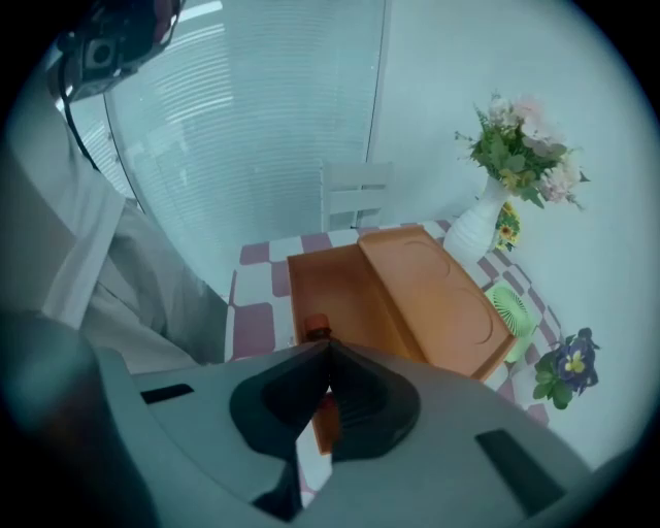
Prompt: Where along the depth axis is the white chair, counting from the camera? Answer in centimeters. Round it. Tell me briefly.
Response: Close to 66 centimetres.

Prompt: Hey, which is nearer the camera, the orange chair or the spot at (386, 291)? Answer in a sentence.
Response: This photo doesn't show any orange chair.

